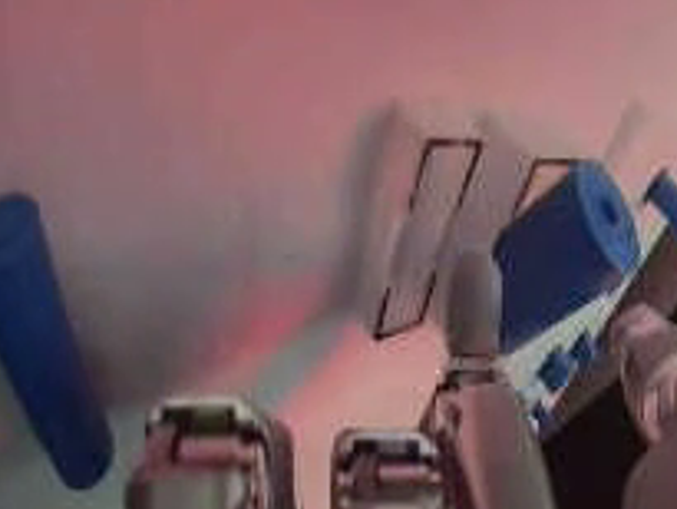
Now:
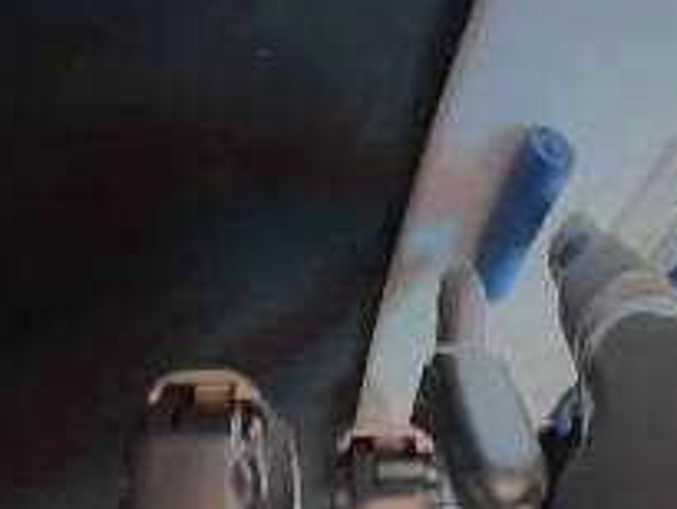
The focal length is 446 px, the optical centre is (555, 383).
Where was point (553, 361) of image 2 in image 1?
hidden
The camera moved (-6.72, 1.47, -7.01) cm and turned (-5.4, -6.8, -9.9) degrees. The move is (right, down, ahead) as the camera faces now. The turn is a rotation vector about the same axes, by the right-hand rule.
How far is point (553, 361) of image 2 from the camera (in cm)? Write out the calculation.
Match in image 1: hidden, so can't triangulate
Estimated depth ≈ 28.8 cm
